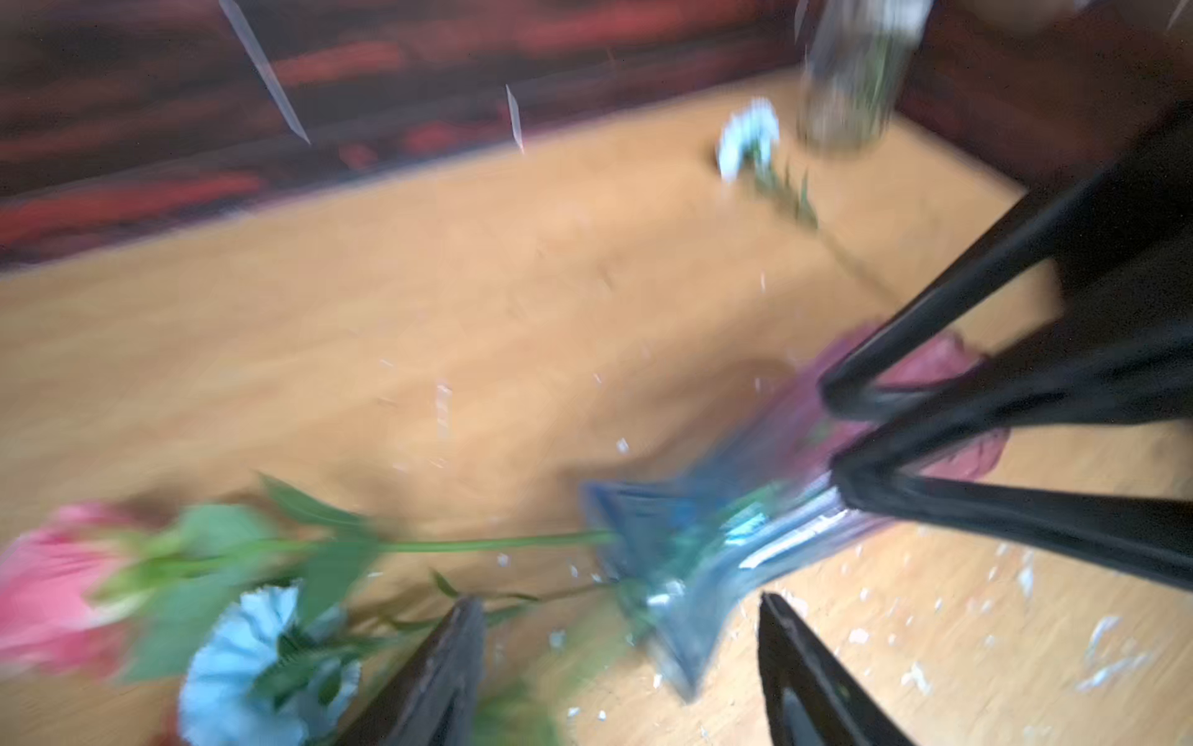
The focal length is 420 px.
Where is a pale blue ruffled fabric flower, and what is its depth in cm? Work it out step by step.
Location: (752, 128)
Opposite edges: (717, 151), (778, 124)
Apparent size = sqrt((778 - 717)**2 + (151 - 124)**2) = 67 px
True size ~ 7.1 cm
Depth = focal length * true size / apparent size = 420 * 7.1 / 67 = 44.5 cm
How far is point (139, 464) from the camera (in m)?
0.275
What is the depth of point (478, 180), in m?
0.464
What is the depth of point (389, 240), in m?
0.405
